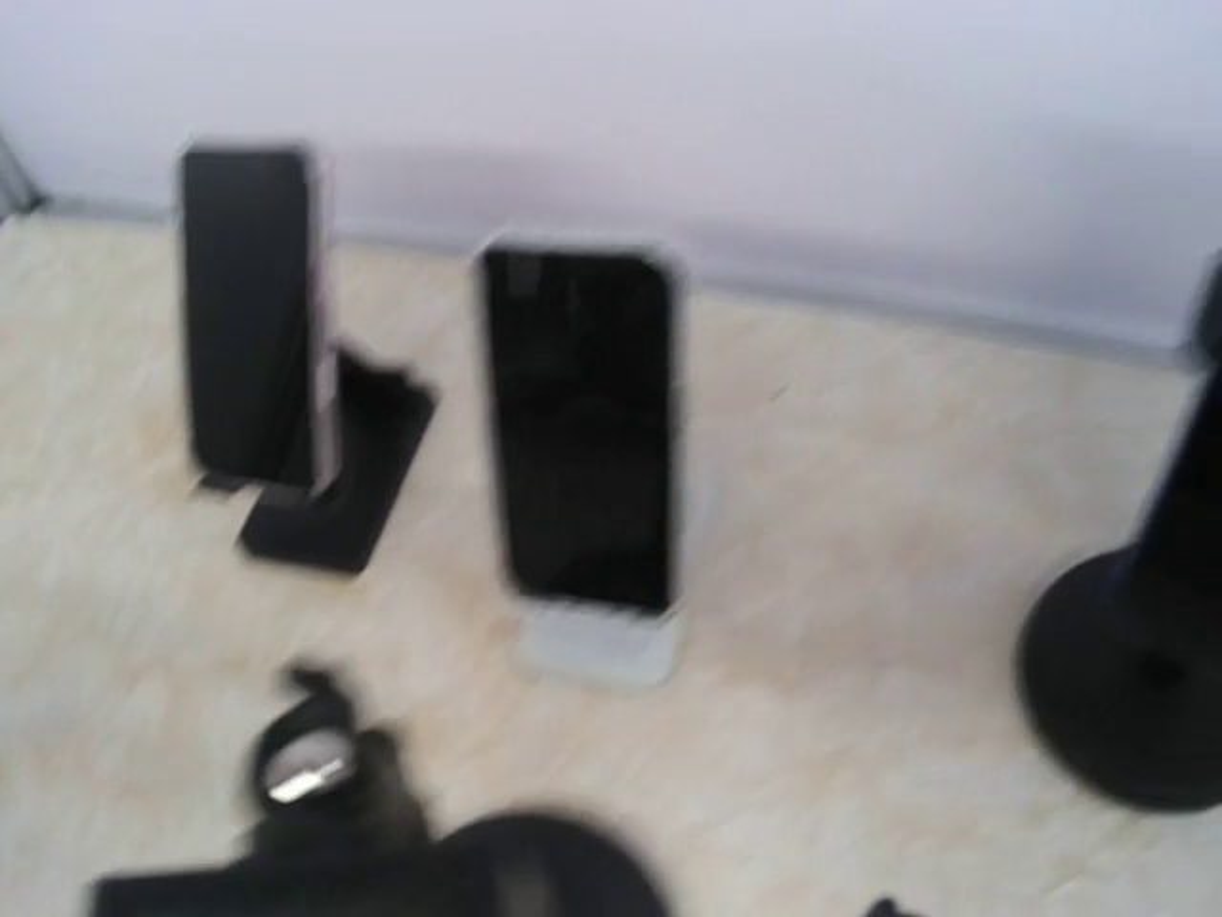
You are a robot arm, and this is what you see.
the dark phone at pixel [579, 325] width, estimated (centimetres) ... 6.6
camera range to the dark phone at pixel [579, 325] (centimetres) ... 32.0
